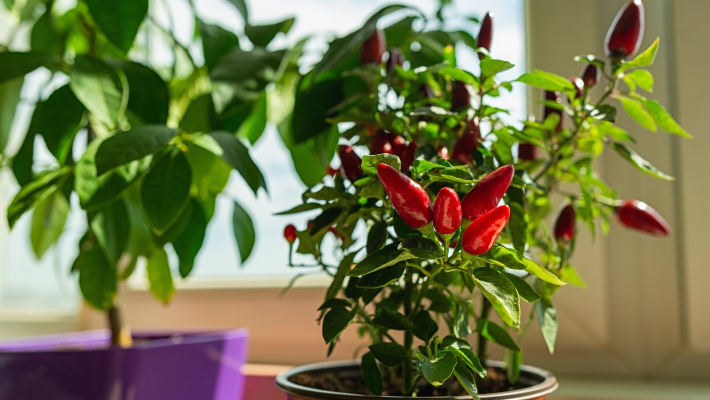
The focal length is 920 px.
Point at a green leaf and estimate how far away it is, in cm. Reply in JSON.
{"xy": [166, 190], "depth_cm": 52.3}
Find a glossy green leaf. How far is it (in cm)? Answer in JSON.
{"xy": [48, 222], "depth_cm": 66.5}
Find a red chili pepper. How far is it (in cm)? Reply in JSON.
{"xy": [405, 196], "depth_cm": 39.4}
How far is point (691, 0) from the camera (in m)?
0.684
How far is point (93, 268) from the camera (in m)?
0.613
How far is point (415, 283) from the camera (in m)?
0.484
